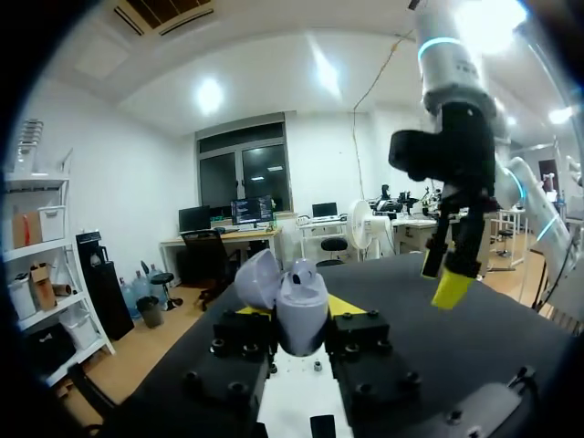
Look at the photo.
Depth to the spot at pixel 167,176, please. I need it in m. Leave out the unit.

2.31

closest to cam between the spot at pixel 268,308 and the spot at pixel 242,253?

spot at pixel 268,308

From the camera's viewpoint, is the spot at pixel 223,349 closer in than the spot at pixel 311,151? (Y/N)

Y

